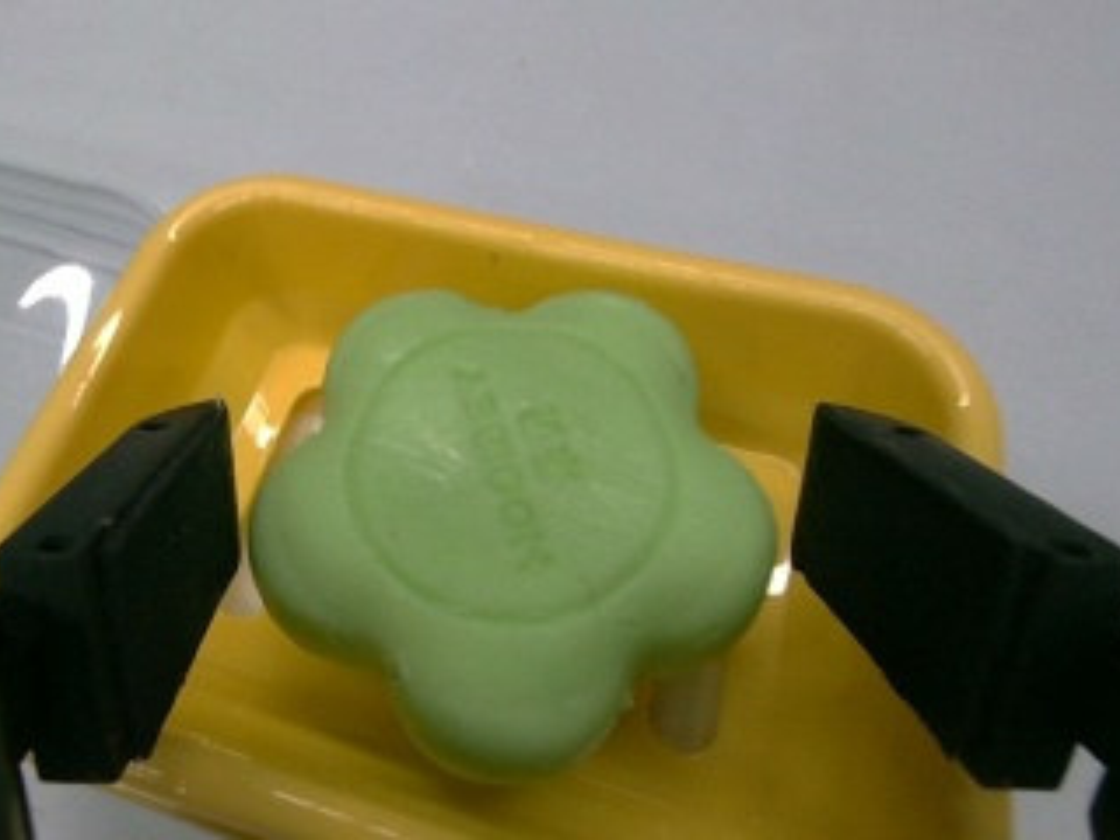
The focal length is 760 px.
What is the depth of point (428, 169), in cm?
17.5
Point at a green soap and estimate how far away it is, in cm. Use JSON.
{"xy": [516, 533], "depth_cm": 8.6}
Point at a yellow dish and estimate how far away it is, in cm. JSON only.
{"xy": [285, 761], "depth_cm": 9.2}
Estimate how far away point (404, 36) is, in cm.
19.8
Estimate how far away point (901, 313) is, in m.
0.109
